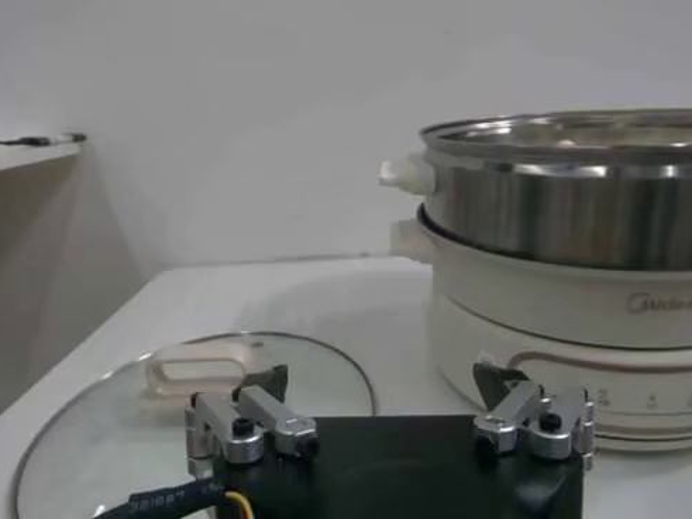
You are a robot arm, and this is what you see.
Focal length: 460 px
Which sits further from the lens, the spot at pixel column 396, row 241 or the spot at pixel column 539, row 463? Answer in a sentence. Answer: For the spot at pixel column 539, row 463 versus the spot at pixel column 396, row 241, the deeper object is the spot at pixel column 396, row 241.
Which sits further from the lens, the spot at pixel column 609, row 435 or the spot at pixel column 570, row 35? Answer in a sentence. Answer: For the spot at pixel column 570, row 35 versus the spot at pixel column 609, row 435, the deeper object is the spot at pixel column 570, row 35.
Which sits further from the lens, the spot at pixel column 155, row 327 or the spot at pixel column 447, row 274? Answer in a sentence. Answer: For the spot at pixel column 447, row 274 versus the spot at pixel column 155, row 327, the deeper object is the spot at pixel column 155, row 327.
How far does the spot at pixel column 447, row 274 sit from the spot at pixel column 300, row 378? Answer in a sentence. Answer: Going straight from the spot at pixel column 300, row 378 to the spot at pixel column 447, row 274 covers 17.6 cm.
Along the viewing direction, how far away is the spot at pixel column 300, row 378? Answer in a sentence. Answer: The spot at pixel column 300, row 378 has a depth from the camera of 44.6 cm.
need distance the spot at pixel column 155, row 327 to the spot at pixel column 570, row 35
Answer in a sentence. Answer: As the crow flies, the spot at pixel column 155, row 327 to the spot at pixel column 570, row 35 is 66.7 cm.
